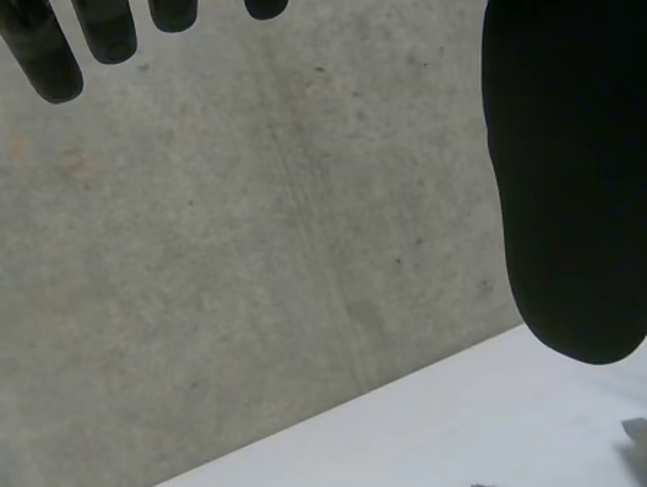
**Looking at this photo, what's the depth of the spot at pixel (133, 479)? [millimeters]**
approximately 696 millimeters

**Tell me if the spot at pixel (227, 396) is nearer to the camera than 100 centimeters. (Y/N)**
Y

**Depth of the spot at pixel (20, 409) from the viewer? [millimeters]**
approximately 653 millimeters

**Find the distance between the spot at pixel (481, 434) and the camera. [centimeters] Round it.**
approximately 59 centimeters

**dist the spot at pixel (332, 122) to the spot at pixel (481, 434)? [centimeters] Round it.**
approximately 41 centimeters

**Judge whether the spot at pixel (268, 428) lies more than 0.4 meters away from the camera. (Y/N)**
Y

